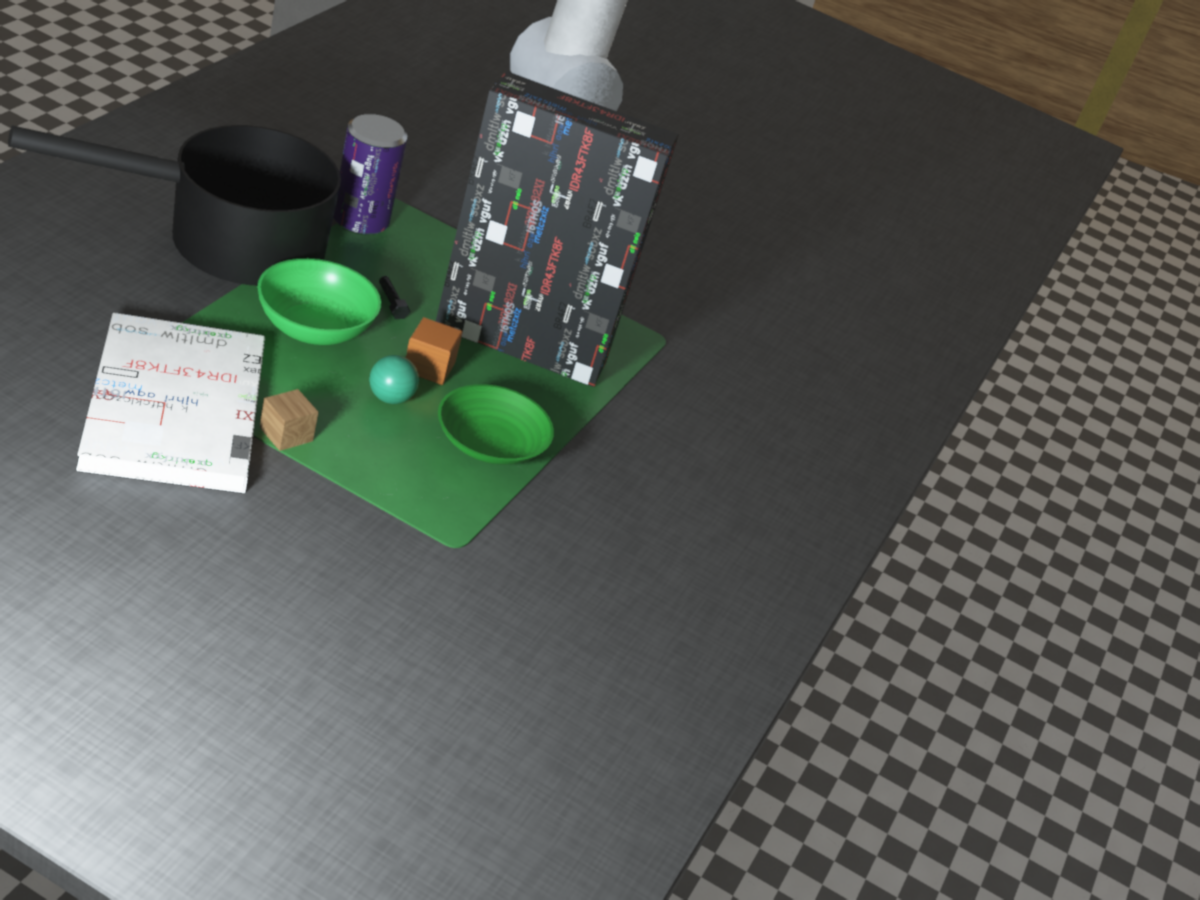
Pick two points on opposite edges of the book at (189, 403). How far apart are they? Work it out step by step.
True size ≈ 14.6 cm
Edges: (94, 391), (254, 412)
Apparent size = √((254 − 94)² + (412 − 391)²) = 161 px
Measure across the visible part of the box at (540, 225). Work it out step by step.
True size ≈ 18.6 cm
Edges: (464, 201), (639, 257)
Apparent size = √((639 − 464)² + (257 − 201)²) = 184 px
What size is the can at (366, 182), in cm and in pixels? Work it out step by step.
True size ≈ 13.2 cm
Edges: (357, 233), (380, 116)
Apparent size = √((380 − 357)² + (233 − 116)²) = 119 px
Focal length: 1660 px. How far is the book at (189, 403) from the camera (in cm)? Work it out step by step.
Distance from the camera = focal length × true size / apparent size = 1660 × 14.6 / 161 = 150.5 cm
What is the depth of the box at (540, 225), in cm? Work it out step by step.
Distance from the camera = focal length × true size / apparent size = 1660 × 18.6 / 184 = 167.8 cm
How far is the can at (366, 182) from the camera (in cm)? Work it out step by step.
Distance from the camera = focal length × true size / apparent size = 1660 × 13.2 / 119 = 184.1 cm
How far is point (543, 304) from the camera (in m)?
1.722
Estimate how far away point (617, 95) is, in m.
1.978
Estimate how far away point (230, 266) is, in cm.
173.3
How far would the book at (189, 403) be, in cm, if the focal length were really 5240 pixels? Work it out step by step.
Distance from the camera = focal length × true size / apparent size = 5240 × 14.6 / 161 = 475.2 cm
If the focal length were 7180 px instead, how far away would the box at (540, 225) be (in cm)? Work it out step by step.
Distance from the camera = focal length × true size / apparent size = 7180 × 18.6 / 184 = 725.8 cm
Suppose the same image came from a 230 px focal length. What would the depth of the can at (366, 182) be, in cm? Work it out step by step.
Distance from the camera = focal length × true size / apparent size = 230 × 13.2 / 119 = 25.5 cm
